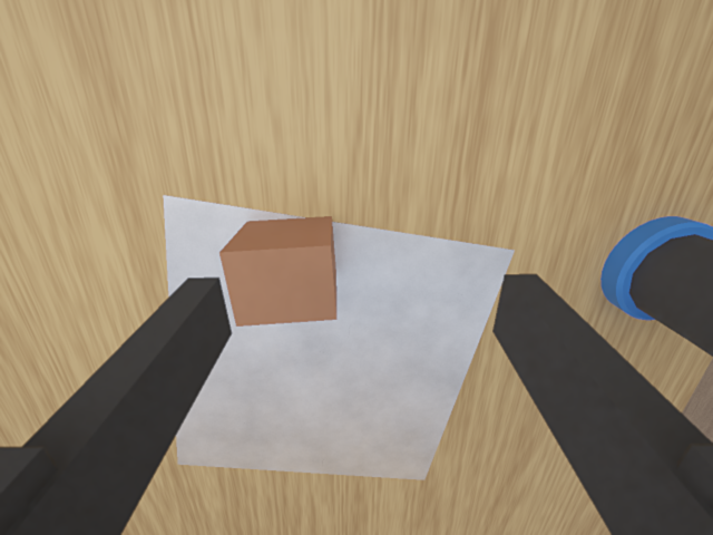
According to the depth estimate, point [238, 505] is three hundred ninety-five millimetres from the camera.
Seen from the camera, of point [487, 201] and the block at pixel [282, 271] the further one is point [487, 201].
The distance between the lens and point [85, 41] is two hundred five millimetres.
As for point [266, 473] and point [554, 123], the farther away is point [266, 473].
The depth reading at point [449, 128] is two hundred thirty-seven millimetres.
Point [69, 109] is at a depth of two hundred nineteen millimetres.
